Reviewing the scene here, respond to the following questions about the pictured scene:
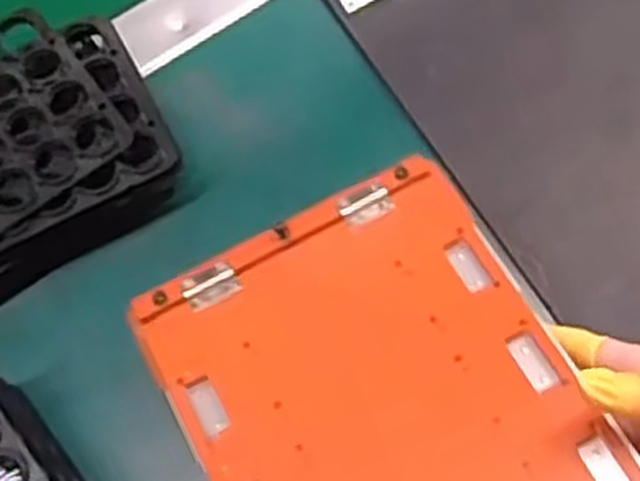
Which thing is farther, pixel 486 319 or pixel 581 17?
pixel 581 17

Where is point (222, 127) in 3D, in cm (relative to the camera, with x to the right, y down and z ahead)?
(-4.9, -5.9, 52.6)

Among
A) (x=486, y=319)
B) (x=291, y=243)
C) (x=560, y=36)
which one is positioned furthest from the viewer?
(x=560, y=36)

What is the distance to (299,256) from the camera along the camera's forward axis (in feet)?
1.497

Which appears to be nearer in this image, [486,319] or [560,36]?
[486,319]

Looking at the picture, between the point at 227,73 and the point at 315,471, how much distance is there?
0.783ft

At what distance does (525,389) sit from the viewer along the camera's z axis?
15.26 inches

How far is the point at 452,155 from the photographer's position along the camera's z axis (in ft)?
1.655

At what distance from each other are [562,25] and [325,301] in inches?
8.64

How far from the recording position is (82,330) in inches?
19.90

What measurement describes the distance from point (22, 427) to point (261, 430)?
0.115 meters

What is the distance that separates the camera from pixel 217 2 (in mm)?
574

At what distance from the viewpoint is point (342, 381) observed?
415 millimetres

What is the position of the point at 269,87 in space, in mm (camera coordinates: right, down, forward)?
(-24, -80, 527)

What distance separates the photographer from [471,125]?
51.1 cm

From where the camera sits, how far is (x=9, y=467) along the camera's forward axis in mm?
432

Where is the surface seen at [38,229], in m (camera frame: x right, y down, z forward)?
(-0.135, -0.003, 0.493)

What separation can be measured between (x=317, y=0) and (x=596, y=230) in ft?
0.677

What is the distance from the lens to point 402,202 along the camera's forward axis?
0.457m

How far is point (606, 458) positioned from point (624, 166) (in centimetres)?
18.5

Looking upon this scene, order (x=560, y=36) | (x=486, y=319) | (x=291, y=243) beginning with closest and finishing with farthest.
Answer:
(x=486, y=319), (x=291, y=243), (x=560, y=36)

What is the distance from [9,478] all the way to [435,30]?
1.056 feet
